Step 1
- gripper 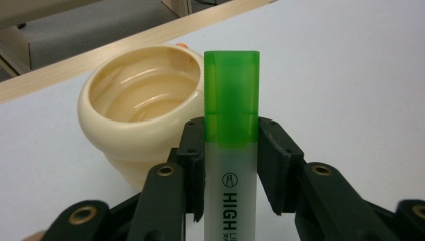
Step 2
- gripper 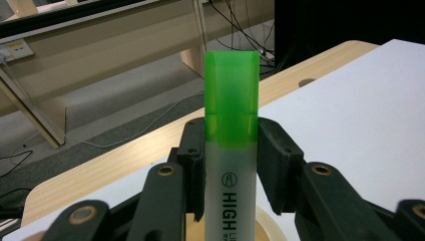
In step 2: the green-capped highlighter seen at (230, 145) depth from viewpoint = 9.1 centimetres
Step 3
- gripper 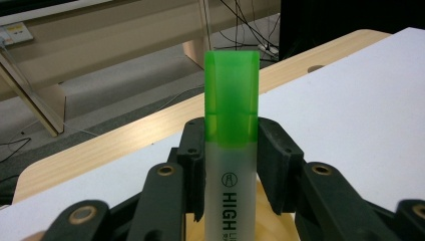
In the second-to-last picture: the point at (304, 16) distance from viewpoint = 120.0 centimetres
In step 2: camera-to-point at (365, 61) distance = 46.5 centimetres
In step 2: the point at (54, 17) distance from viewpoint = 109.8 centimetres
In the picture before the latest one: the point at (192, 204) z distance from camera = 7.4 centimetres
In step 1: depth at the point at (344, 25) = 37.1 centimetres
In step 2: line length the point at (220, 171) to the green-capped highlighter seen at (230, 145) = 1.2 centimetres
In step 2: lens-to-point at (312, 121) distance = 35.3 centimetres
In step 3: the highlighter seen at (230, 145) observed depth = 9.1 centimetres
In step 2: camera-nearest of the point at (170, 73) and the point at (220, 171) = the point at (220, 171)
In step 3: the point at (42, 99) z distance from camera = 137.7 centimetres
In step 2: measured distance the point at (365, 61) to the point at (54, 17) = 135.7 centimetres
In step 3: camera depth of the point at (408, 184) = 22.6 centimetres
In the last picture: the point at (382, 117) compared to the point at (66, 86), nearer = the point at (382, 117)
